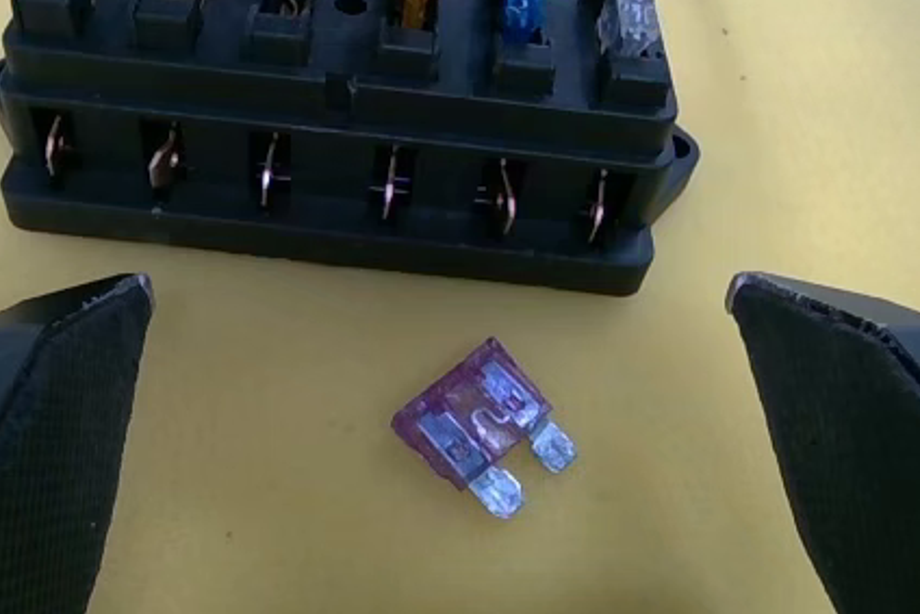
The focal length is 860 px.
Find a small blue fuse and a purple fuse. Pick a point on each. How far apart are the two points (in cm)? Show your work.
Small blue fuse: pixel (521, 24), depth: about 11.4 cm
Purple fuse: pixel (482, 408), depth: about 11.3 cm
Difference across the image: about 5.1 cm
Depth difference = 11.4 - 11.3 = 0.1 cm
Distance = sqrt(difference across the image^2 + depth difference^2) = sqrt(5.1^2 + 0.1^2) = 5.1 cm
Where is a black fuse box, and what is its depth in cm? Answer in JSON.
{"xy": [209, 83], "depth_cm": 11.4}
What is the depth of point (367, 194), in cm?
12.3
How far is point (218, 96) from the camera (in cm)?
11.6
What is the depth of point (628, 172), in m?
0.116
